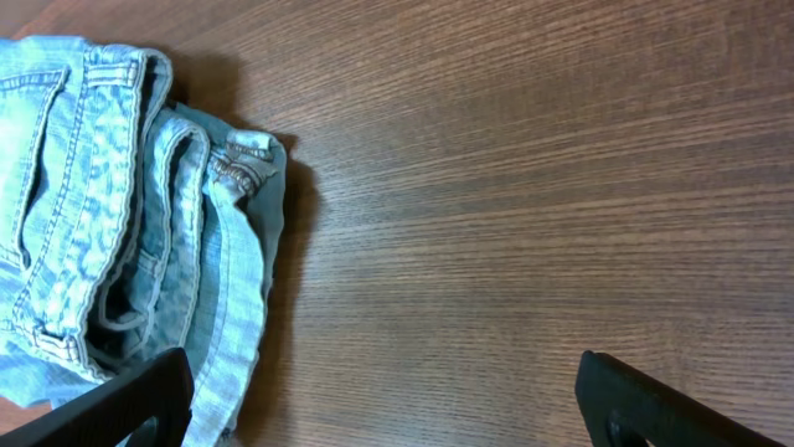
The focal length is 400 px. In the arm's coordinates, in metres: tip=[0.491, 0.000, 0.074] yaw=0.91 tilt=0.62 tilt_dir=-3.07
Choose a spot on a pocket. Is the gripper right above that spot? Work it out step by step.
Pocket: pixel (29, 91)
Where the gripper would land: (479, 309)
Offset right in the picture ~ -0.292 m
Offset up in the picture ~ 0.123 m
Picture right, in the arm's axes = (cos(yaw), sin(yaw)) = (cos(0.91), sin(0.91)) = (0.614, 0.790)
Picture up, in the arm's axes = (-sin(yaw), cos(yaw)) = (-0.790, 0.614)
Move = offset right * picture right + offset up * picture up = -0.292 * (0.614, 0.790) + 0.123 * (-0.790, 0.614) = (-0.276, -0.155) m
Goal = tip + move = (0.491, 0.000) + (-0.276, -0.155) = (0.215, -0.155) m
Distance to move = sqrt((-0.276)**2 + (-0.155)**2) = 0.317 m
Lined up (within 0.02 m)? 0.317 >= 0.02, so no
